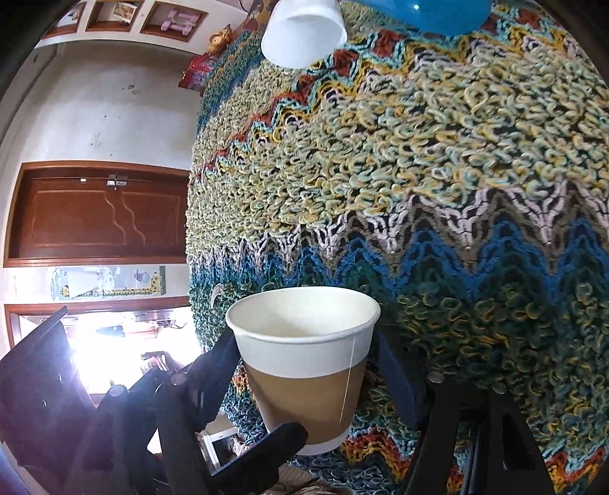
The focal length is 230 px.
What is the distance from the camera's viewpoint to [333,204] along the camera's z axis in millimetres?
99

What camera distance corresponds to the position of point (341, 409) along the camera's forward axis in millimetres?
83

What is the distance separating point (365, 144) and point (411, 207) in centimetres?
3.4

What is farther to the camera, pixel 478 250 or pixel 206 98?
pixel 206 98

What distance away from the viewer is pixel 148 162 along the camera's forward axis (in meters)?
1.57

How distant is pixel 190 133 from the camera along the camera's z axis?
182.2cm

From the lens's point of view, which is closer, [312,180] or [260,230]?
[312,180]

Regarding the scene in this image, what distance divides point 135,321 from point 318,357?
209.7cm

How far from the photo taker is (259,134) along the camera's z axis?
0.456 feet

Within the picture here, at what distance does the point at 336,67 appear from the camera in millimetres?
92

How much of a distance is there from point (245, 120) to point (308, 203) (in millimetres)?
109

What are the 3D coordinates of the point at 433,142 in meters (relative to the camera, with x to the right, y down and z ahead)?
(0.045, -0.045, 0.066)

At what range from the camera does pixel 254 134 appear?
0.471 feet

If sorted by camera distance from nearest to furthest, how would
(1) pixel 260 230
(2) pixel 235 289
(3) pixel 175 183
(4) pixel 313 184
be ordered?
(4) pixel 313 184, (1) pixel 260 230, (2) pixel 235 289, (3) pixel 175 183

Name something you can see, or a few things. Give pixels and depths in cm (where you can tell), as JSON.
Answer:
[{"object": "wooden cabinet", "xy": [99, 213]}, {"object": "cup", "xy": [304, 361], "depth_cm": 7.2}]

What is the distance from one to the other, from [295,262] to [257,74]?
0.17 metres

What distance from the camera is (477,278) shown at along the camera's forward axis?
0.06 meters

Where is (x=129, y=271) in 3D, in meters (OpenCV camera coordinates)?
(-1.430, 0.021, 1.482)
